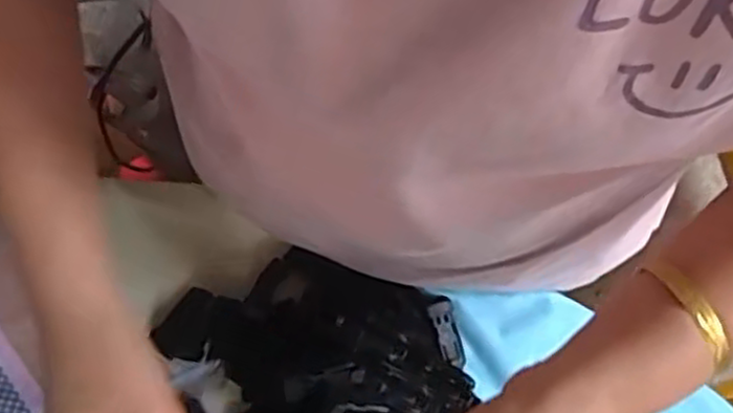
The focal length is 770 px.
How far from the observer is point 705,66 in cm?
20.6

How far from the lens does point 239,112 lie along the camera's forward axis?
1.049 feet

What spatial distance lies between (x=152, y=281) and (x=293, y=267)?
0.304 ft

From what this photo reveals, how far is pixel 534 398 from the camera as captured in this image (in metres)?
0.30

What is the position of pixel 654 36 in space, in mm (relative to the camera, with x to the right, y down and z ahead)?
(74, -44, 204)

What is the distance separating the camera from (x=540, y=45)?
20.6 cm

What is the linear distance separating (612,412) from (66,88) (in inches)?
11.05

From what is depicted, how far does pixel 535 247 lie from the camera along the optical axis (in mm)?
373

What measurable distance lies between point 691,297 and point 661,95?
13.0 centimetres

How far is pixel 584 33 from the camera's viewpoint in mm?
200

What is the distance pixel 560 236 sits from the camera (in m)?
0.37

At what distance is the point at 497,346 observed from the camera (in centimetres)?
49.4

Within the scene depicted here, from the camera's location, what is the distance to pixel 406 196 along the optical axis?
29.1 centimetres

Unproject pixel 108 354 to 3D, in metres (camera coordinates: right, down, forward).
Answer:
(-0.109, 0.062, 0.313)

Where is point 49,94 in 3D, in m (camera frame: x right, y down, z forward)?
(-0.147, -0.051, 0.349)

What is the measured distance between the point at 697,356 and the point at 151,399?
0.731 ft

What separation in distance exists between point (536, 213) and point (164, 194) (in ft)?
0.91

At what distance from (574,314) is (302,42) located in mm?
339
